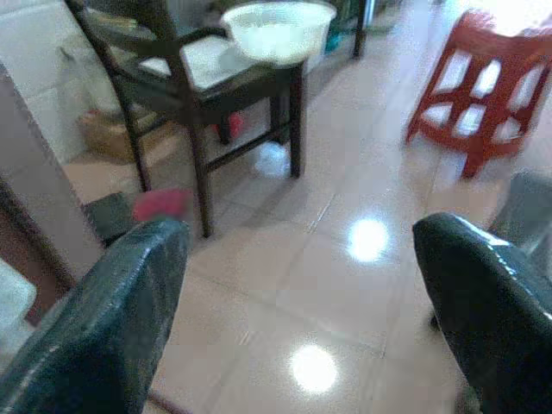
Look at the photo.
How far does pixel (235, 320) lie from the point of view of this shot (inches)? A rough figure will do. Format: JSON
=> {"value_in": 32}
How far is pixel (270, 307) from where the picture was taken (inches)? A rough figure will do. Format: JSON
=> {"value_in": 33}
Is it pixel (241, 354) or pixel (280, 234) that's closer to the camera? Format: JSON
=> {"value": "pixel (241, 354)"}
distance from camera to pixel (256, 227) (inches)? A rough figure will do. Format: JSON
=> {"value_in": 40}
